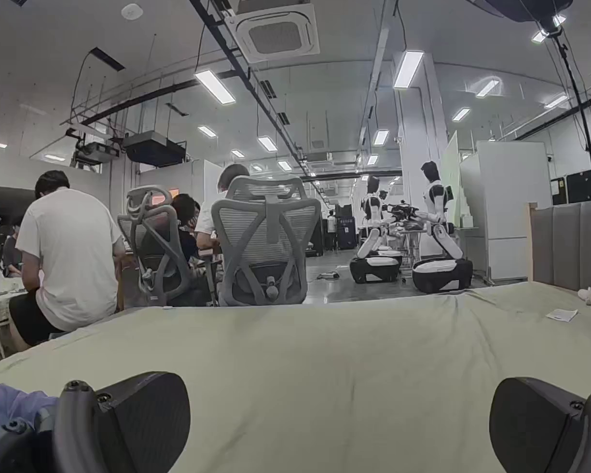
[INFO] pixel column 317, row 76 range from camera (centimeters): 593
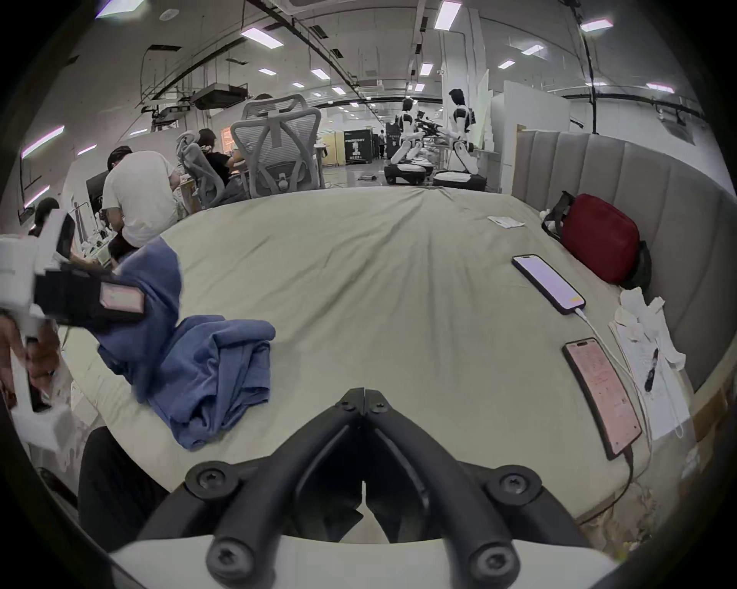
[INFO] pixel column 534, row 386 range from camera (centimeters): 17
